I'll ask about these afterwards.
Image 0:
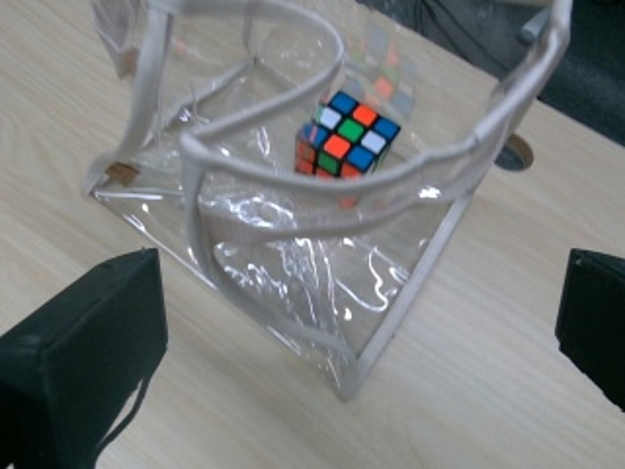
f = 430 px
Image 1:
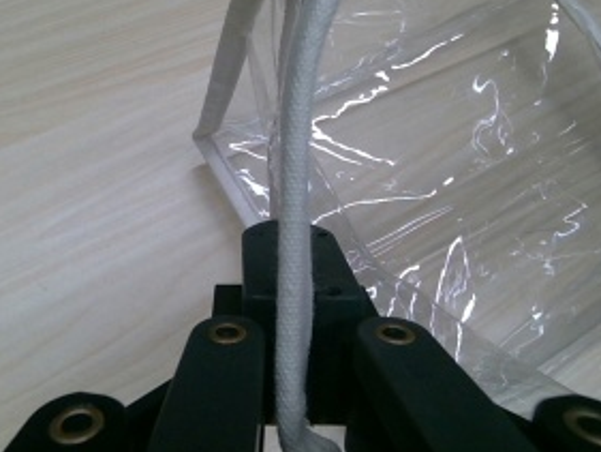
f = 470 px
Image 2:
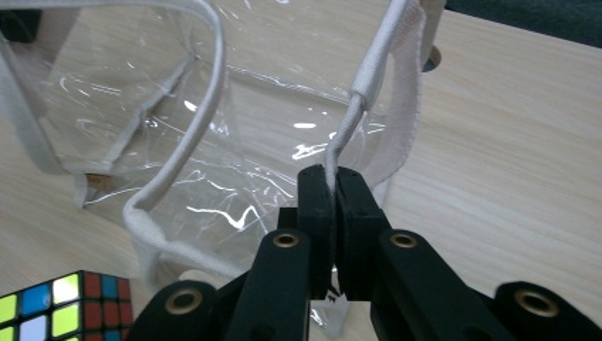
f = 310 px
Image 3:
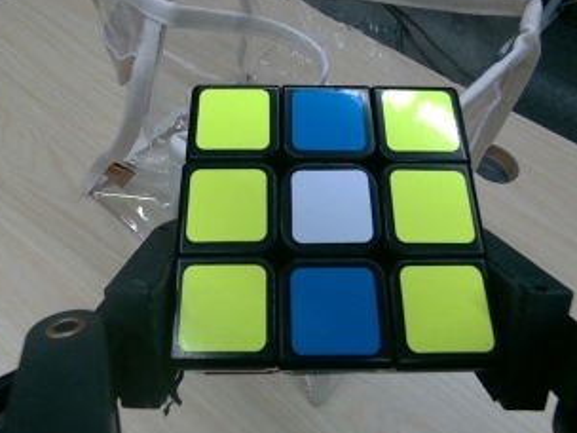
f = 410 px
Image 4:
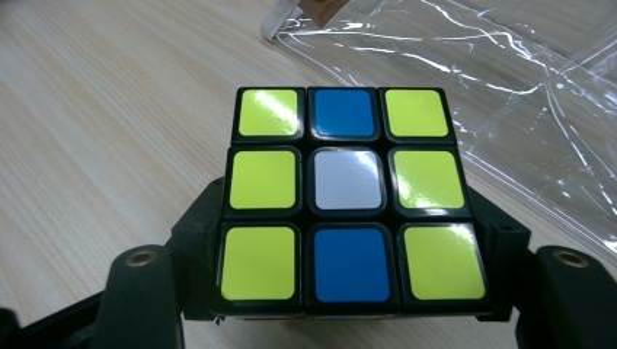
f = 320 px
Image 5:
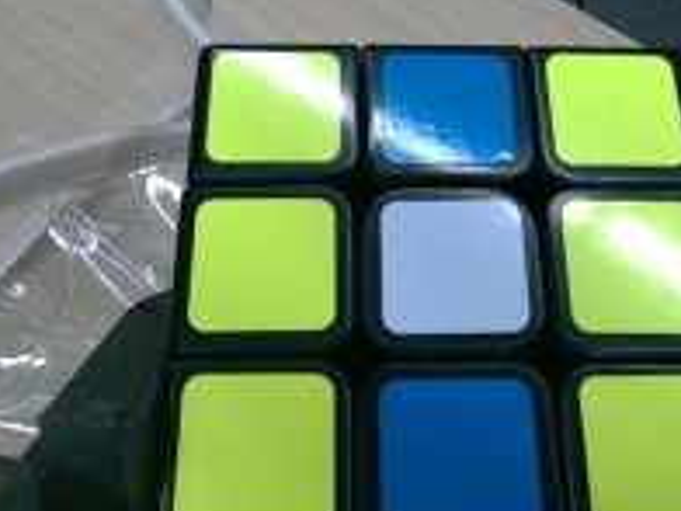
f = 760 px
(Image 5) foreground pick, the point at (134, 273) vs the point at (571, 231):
the point at (571, 231)
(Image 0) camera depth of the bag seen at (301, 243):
32 cm
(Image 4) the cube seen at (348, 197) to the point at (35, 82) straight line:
20 cm
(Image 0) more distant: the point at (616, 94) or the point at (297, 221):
the point at (616, 94)
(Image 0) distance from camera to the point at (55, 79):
38 cm
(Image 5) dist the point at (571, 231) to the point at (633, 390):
2 cm
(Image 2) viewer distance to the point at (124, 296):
23 cm
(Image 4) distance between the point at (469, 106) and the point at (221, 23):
15 cm
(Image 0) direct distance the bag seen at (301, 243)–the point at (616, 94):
157 cm
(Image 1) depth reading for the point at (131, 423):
6 cm
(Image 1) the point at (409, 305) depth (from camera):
26 cm
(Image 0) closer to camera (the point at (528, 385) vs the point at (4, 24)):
the point at (528, 385)
